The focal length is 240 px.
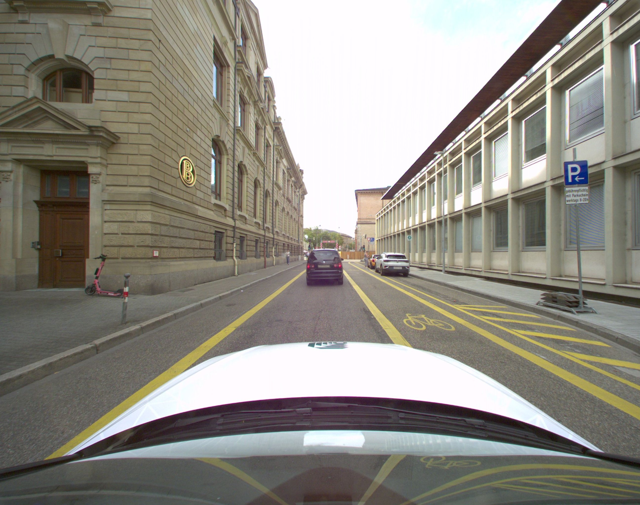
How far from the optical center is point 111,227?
7680 mm

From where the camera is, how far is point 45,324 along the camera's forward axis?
4.54 metres

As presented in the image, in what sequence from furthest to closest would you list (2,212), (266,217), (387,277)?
(266,217)
(387,277)
(2,212)

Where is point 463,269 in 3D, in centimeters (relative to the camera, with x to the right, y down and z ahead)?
(876, 114, 1513)

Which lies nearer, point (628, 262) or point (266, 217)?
point (628, 262)

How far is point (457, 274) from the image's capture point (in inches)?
611

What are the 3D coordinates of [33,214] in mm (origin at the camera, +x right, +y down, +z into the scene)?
(-9516, -1172, 7823)

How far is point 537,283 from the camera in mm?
9856

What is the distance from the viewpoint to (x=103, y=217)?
25.1 feet

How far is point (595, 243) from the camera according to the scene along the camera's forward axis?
25.6ft

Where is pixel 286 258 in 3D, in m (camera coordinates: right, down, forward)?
(-5.21, 1.06, 33.05)

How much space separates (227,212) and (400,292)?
1051 centimetres

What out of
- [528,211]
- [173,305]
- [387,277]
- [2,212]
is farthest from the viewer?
[387,277]

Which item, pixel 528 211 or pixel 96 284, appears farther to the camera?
pixel 528 211

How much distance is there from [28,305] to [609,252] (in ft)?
51.9

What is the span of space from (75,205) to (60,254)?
1700 millimetres

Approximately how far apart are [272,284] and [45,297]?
7392 millimetres

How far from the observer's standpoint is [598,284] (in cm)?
745

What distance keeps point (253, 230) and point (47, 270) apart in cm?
1138

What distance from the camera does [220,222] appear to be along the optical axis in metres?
12.8

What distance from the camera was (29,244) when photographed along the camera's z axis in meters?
7.71

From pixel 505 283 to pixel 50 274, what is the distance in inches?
700

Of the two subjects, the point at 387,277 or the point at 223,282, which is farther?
the point at 387,277
